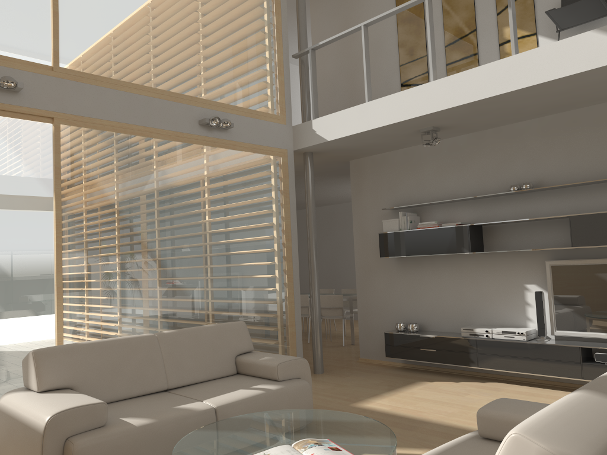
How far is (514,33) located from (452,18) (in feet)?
5.74

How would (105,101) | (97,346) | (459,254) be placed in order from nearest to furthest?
(97,346)
(105,101)
(459,254)

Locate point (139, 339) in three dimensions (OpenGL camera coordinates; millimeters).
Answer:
(-1228, -837, -3940)

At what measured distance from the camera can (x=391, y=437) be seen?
2.82m

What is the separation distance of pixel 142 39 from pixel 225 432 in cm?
378

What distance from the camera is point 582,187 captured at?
507cm

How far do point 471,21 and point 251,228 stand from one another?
134 inches

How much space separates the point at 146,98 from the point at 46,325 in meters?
2.25

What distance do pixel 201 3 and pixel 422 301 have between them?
4.20m

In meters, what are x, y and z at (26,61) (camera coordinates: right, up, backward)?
(-2.28, 1.37, -4.33)

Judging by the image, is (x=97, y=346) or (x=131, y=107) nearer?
(x=97, y=346)

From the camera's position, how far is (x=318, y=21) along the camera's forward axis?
7.65 meters

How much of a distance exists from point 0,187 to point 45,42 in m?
1.31

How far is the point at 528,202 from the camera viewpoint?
5.44 meters

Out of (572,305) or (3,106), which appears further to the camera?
(572,305)

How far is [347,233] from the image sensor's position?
12.2m

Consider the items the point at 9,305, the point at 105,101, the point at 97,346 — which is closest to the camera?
the point at 97,346

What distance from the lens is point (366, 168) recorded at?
696cm

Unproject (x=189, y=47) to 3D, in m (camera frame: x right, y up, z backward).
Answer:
(-1.18, 1.87, -5.44)

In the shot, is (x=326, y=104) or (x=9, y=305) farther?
(x=326, y=104)

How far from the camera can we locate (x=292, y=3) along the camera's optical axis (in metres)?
8.22

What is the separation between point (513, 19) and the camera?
4525 mm

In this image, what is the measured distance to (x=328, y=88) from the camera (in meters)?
7.48
